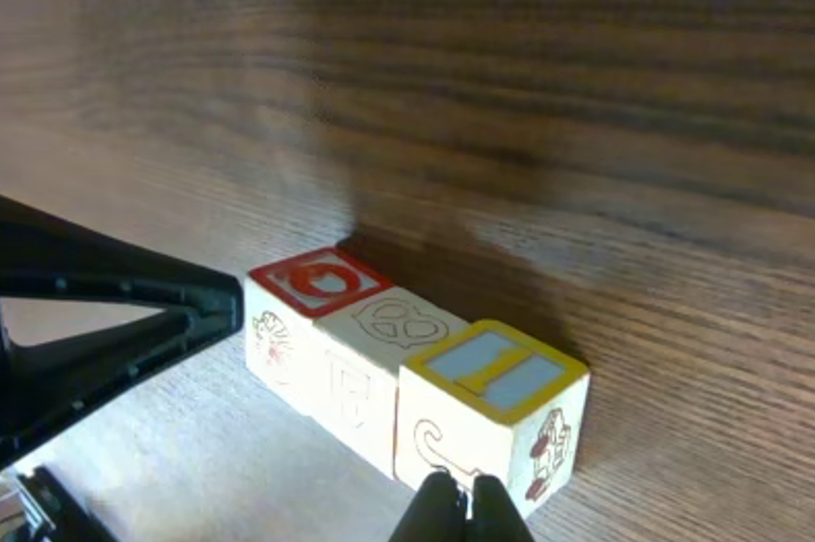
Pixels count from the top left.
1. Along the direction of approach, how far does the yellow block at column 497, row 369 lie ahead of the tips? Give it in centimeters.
4.8 cm.
